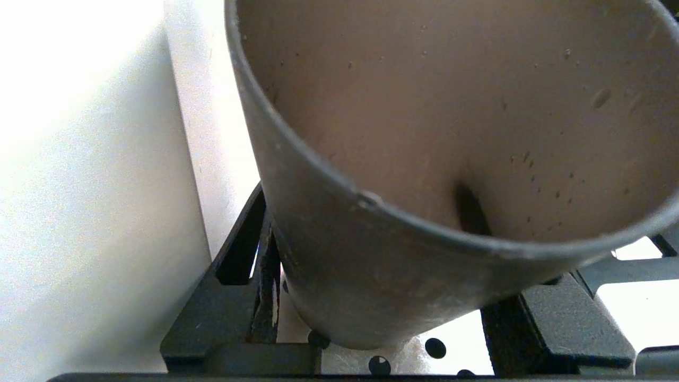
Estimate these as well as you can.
Estimate the camera's range to the surface at <468, 331>. Give it in mm. -> 198
